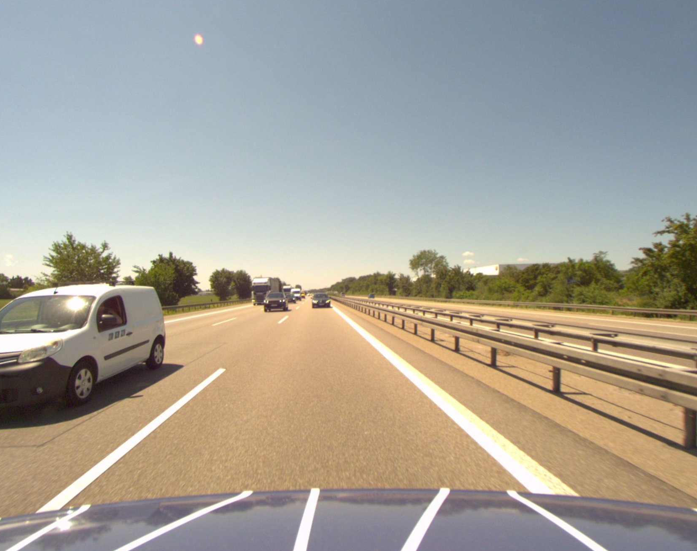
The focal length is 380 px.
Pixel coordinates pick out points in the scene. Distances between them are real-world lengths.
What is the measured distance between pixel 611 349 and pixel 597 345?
32 cm

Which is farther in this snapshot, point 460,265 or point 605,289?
point 460,265

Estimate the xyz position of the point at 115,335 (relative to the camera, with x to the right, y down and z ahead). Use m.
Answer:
(-4.16, 1.05, 6.33)

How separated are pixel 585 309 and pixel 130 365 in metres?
39.9

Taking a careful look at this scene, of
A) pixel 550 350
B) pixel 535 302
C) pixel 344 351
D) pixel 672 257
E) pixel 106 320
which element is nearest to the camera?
pixel 106 320

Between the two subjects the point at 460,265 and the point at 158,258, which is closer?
the point at 158,258

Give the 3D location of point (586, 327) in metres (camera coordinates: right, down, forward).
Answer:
(11.51, 2.66, 19.95)

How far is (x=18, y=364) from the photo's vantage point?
4.51 metres

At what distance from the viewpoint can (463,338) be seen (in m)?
8.42

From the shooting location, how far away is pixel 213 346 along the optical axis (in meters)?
11.9

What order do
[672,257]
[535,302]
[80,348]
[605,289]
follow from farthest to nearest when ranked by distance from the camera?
[535,302] → [605,289] → [672,257] → [80,348]

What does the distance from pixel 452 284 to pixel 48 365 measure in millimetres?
71428

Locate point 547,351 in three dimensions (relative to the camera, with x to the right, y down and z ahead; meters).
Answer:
(5.43, 2.16, 11.17)

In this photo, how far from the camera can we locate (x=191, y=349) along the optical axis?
11.3 m

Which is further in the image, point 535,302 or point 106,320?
point 535,302

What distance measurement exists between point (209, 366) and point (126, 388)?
2107 millimetres

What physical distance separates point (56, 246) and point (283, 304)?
57.6ft

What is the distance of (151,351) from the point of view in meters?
7.45

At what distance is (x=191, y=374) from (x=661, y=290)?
33.5 metres

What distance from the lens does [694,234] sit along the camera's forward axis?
27147 millimetres

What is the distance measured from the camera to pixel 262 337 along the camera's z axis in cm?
1401

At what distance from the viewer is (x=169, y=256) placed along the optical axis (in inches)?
1928

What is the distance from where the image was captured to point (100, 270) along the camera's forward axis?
29.9 metres
